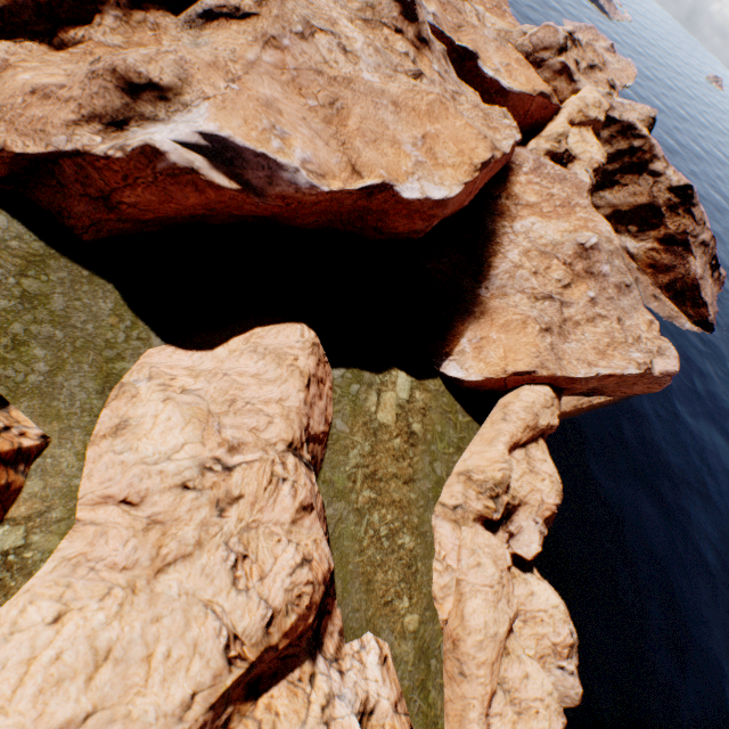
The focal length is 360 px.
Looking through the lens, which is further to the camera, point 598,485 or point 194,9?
point 598,485

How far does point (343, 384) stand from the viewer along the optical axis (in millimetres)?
22141

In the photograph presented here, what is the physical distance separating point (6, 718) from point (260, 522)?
23.5ft

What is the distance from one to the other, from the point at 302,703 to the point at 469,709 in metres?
9.90

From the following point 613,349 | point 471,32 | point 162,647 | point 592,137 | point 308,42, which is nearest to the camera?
point 162,647

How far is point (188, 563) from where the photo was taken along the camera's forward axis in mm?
12062

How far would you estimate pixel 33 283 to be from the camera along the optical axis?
14367 mm

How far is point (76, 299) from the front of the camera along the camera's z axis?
1511cm

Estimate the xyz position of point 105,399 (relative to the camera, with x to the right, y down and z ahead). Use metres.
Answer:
(-10.35, 1.39, 14.55)

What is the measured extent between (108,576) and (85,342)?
29.4 feet

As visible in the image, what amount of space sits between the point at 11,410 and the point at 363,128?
22235 millimetres

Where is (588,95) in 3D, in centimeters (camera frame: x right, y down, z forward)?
(3078, -3705, 5012)

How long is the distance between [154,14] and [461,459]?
3088 cm

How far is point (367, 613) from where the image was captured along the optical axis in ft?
57.4

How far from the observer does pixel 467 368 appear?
27.8 meters

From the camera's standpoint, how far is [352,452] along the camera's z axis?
2081cm

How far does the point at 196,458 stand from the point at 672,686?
3768 centimetres

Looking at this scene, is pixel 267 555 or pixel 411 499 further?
pixel 411 499

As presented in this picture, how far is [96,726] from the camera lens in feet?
31.4

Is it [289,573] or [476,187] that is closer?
[289,573]

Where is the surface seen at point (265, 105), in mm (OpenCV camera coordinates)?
(-4739, -12464, 17531)

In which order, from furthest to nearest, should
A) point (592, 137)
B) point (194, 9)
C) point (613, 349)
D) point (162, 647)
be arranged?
1. point (592, 137)
2. point (613, 349)
3. point (194, 9)
4. point (162, 647)

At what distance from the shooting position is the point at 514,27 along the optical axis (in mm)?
62562
